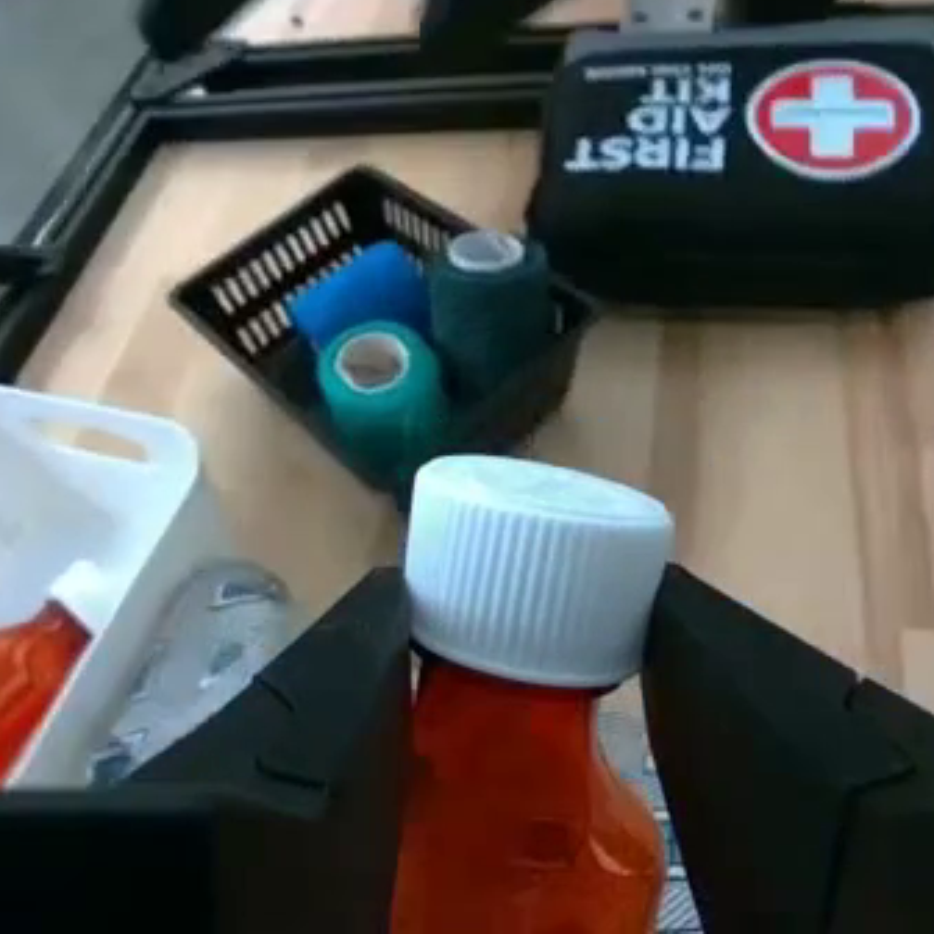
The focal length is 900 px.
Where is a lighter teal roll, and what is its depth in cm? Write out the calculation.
Location: (376, 362)
Opposite edges: (342, 437), (430, 348)
Apparent size = √((430 - 342)² + (437 - 348)²) = 125 px
Physical size ≈ 4.7 cm
Depth = focal length · physical size / apparent size = 900 · 4.7 / 125 = 33.8 cm
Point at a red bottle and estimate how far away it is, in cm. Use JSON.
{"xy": [537, 546], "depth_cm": 8.7}
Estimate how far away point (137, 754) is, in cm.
24.3
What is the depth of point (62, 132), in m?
2.305
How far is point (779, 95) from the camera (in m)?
0.371
